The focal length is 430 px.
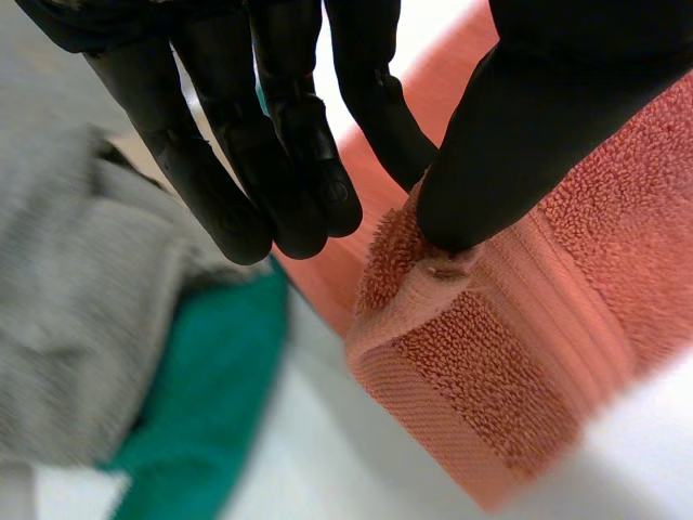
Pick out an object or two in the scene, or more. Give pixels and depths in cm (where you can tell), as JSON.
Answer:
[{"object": "orange towel", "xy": [509, 356]}, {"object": "green cloth", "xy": [195, 432], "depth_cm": 23.0}]

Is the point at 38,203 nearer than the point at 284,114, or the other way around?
the point at 284,114

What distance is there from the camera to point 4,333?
24.5cm

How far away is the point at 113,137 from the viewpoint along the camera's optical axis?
30.0cm

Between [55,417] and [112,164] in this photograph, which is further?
[112,164]

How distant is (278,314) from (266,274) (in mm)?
26

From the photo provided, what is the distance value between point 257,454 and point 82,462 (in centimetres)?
9.6

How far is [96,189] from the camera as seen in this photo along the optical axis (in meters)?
0.275

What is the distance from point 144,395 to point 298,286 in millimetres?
107

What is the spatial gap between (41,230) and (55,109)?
15.15 inches

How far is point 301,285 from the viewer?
271 mm

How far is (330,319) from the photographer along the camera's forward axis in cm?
25.9

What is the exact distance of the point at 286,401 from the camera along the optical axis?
24.6 centimetres

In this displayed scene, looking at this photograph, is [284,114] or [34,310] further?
[34,310]

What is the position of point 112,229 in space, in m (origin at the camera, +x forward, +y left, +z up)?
(0.237, 0.132, 0.019)

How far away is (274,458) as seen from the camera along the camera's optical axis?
235mm

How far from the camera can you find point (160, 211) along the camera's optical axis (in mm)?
252

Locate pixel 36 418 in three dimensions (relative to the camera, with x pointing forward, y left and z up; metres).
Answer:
(0.232, 0.172, -0.086)
